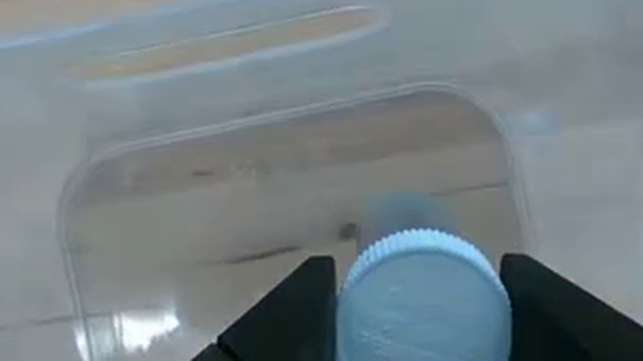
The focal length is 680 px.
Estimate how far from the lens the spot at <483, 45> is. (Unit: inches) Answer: The camera is separated from the spot at <483, 45> by 7.0 in.
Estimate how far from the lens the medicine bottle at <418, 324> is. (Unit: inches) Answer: The camera is separated from the medicine bottle at <418, 324> by 3.7 in.
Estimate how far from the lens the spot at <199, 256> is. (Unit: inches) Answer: The camera is separated from the spot at <199, 256> by 7.2 in.
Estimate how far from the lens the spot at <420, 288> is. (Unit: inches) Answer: The camera is separated from the spot at <420, 288> by 3.7 in.
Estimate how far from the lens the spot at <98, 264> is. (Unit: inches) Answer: The camera is separated from the spot at <98, 264> by 7.3 in.
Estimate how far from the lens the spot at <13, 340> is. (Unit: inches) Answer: The camera is separated from the spot at <13, 340> by 7.3 in.
